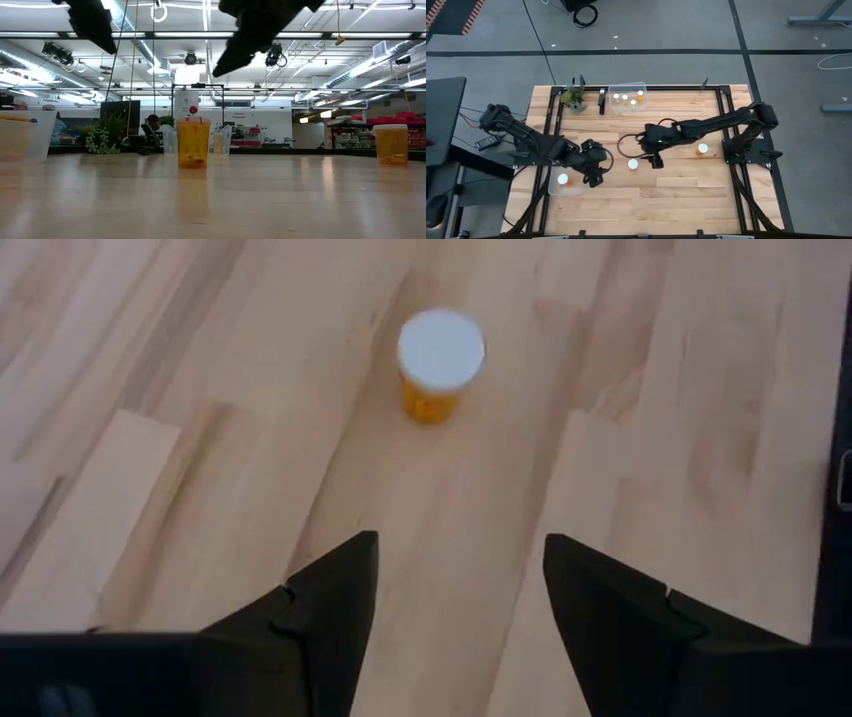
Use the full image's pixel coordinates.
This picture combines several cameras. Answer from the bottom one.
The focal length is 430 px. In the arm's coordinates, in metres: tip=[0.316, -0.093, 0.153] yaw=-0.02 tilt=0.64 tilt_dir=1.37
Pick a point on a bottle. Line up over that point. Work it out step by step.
Bottle: pixel (440, 361)
Spot straight below the gripper: (413, 586)
Gap right in the picture ≈ 0.006 m
Gap up in the picture ≈ 0.109 m
Picture right, in the arm's axes = (cos(yaw), sin(yaw)) = (cos(-0.02), sin(-0.02)) = (1.000, -0.020)
Picture up, in the arm's axes = (-sin(yaw), cos(yaw)) = (0.020, 1.000)
Move = gap right × picture right + gap up × picture up = 0.006 × (1.000, -0.020) + 0.109 × (0.020, 1.000) = (0.008, 0.109) m
Target = tip + move = (0.316, -0.093) + (0.008, 0.109) = (0.324, 0.016) m
Length of the move = √(0.008² + 0.109²) = 0.109 m
Already lined up (within 0.02 m)? 0.109 ≥ 0.02, so no
